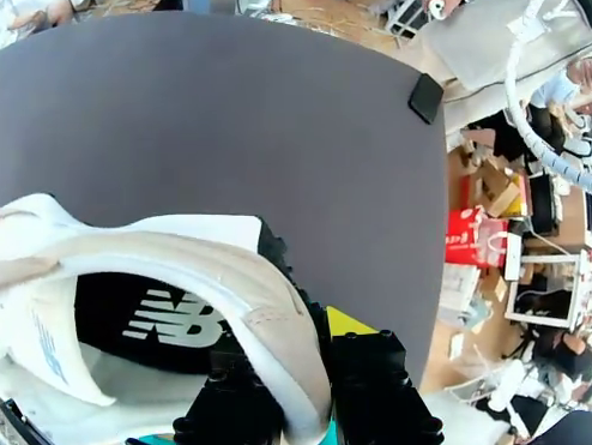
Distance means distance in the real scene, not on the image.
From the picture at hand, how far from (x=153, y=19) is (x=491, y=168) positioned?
1801mm

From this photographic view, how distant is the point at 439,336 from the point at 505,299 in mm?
883

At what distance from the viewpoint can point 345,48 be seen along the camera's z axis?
1.586 feet

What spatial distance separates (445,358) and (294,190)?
1742 mm

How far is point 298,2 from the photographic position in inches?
52.25

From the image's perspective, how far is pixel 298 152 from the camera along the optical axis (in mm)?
438

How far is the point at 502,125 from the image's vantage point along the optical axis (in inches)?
38.47

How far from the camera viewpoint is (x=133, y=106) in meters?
0.37

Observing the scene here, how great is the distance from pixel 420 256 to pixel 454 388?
1.75 m

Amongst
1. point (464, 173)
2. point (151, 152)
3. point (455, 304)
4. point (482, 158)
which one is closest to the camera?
point (151, 152)

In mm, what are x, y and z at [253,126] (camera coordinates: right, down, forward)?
(-77, -169, 423)

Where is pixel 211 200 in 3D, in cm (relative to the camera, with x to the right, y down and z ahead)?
(-13.9, -3.4, 39.9)

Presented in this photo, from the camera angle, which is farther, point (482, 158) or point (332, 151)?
point (482, 158)

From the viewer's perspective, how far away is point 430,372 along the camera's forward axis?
134.8 centimetres

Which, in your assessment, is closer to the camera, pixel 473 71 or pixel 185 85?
pixel 185 85

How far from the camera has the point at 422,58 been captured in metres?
0.62

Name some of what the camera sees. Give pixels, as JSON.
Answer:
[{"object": "dark insole", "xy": [169, 319]}]

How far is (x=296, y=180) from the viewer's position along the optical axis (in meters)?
0.43
